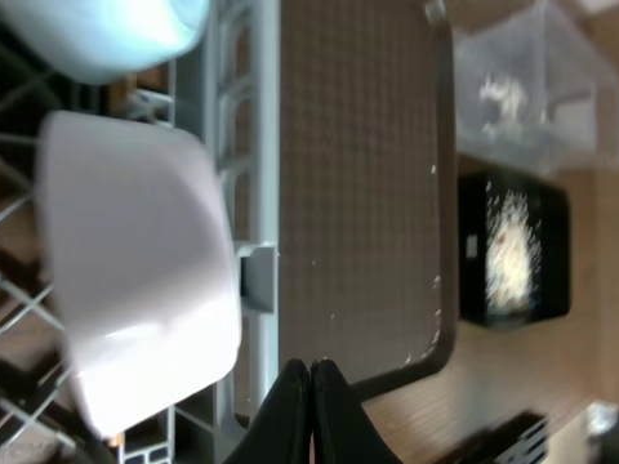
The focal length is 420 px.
What's the camera depth reading for point (94, 177)? Round it.
0.13 m
In this picture, how far from the camera is point (326, 306)? Round it.
0.34 m
depth from camera for point (504, 114)
Round it.
0.52 m
Say which is nearer to the lens: point (337, 96) or point (560, 331).
point (337, 96)
Which is nearer to the camera, would you say: point (79, 77) or point (614, 204)?
point (79, 77)
What's the as-the-crow-flies distance from point (337, 96) to point (79, 77)? Round it.
0.23 m
